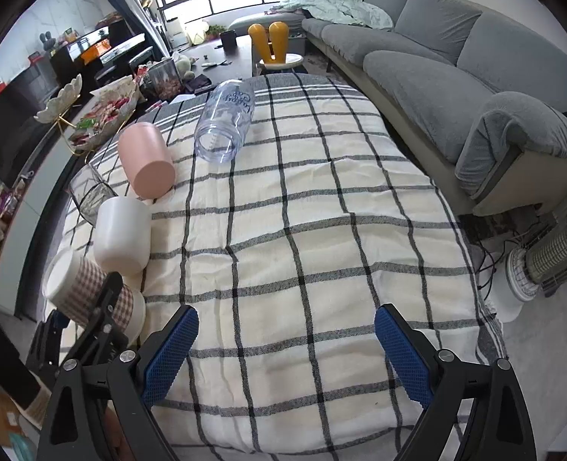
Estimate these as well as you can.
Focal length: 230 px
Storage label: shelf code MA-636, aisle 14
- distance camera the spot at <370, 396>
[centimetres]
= 14.0
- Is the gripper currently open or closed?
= The gripper is open.
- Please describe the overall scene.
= The view looks down on a table covered with a white cloth bearing dark grid lines, in what appears to be a living area. Several cups, a clear glass and a decorative dish are gathered towards the left side of the table. A grey sofa stands behind and to the right, and the two fingers of a gripper are visible in the foreground.
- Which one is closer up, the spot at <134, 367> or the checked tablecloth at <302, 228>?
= spot at <134, 367>
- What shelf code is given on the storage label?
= MA-636
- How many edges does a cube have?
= Twelve edges
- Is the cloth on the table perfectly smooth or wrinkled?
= The cloth is wrinkled.
